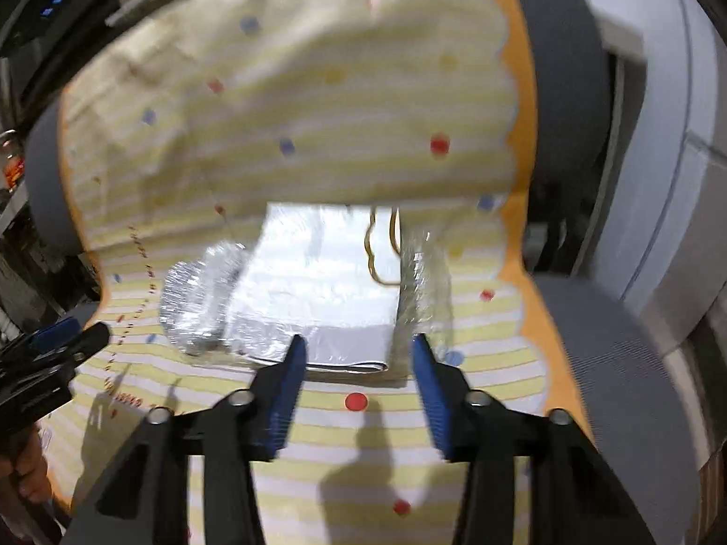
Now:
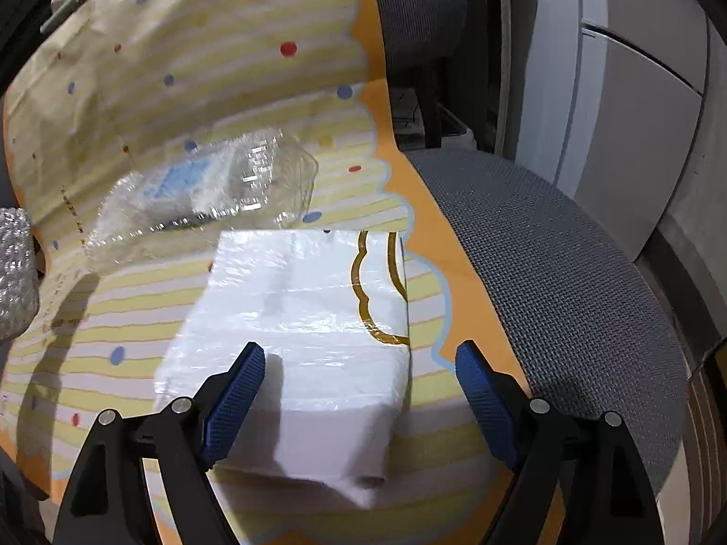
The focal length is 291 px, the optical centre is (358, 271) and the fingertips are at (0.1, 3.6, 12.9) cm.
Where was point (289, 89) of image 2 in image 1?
[430, 190]
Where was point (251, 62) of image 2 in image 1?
[396, 150]
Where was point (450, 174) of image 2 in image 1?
[579, 320]
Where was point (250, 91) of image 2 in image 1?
[388, 184]
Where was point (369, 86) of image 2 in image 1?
[510, 201]
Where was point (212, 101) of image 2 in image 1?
[340, 186]
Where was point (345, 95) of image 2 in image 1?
[486, 208]
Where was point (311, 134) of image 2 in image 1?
[443, 243]
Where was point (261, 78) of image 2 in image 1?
[404, 173]
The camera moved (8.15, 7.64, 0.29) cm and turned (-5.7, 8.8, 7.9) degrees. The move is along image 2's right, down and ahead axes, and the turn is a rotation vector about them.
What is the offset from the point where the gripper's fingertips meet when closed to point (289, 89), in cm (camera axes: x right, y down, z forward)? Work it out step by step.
In image 1: (430, 190)
Lens distortion: too large to triangulate
Depth ~ 23.3 cm
Right of the camera ~ -6.6 cm
Down from the camera ~ -17.5 cm
Offset = (right, down, depth) - fingertips = (-6.6, -17.5, 23.3) - (0.1, 3.6, 12.9) = (-6.7, -21.1, 10.4) cm
Between the fingers? no
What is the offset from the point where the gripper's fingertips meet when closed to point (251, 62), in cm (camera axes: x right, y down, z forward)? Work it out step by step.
In image 1: (396, 150)
Lens distortion: too large to triangulate
Depth ~ 20.6 cm
Right of the camera ~ -10.0 cm
Down from the camera ~ -19.7 cm
Offset = (right, down, depth) - fingertips = (-10.0, -19.7, 20.6) - (0.1, 3.6, 12.9) = (-10.1, -23.3, 7.7) cm
Between the fingers? no
